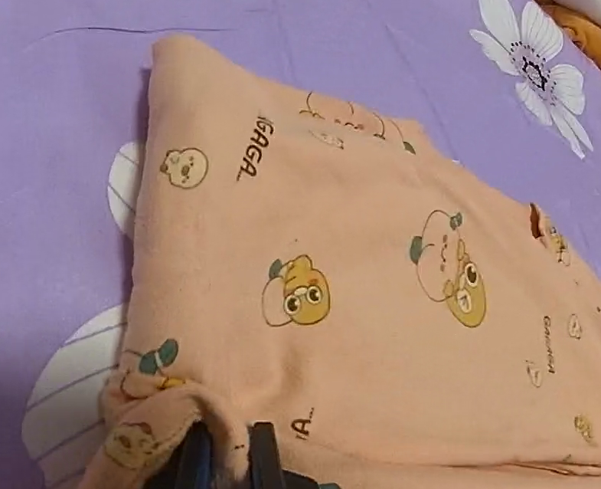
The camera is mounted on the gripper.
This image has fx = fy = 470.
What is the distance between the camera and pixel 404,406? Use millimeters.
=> 138 millimeters
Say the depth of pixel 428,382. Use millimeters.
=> 150 millimeters
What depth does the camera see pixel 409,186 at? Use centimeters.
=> 19 centimeters
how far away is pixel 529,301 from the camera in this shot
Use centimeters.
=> 21 centimeters
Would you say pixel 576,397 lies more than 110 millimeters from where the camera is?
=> Yes
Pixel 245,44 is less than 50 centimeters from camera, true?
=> Yes
